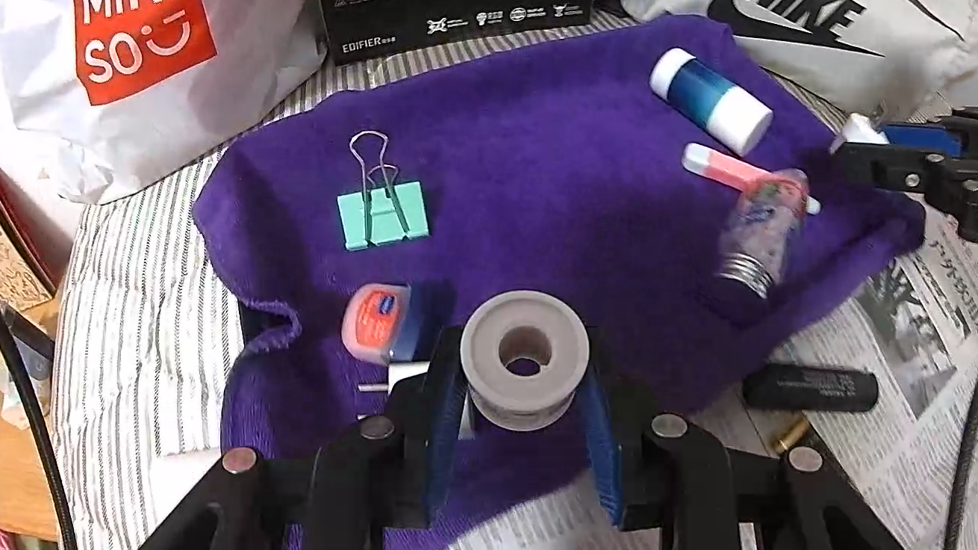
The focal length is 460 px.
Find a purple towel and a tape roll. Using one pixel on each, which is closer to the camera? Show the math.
Purple towel: pixel (546, 155), depth ≈ 25.6 cm
Tape roll: pixel (525, 347), depth ≈ 10.7 cm
Comparison: 10.7 < 25.6
Closer to the camera: tape roll
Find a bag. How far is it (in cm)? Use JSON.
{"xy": [155, 20], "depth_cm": 15.5}
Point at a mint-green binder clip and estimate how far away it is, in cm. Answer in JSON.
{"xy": [375, 215], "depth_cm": 21.2}
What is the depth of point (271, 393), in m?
0.14
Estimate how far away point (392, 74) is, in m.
0.31
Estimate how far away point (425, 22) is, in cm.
31.0
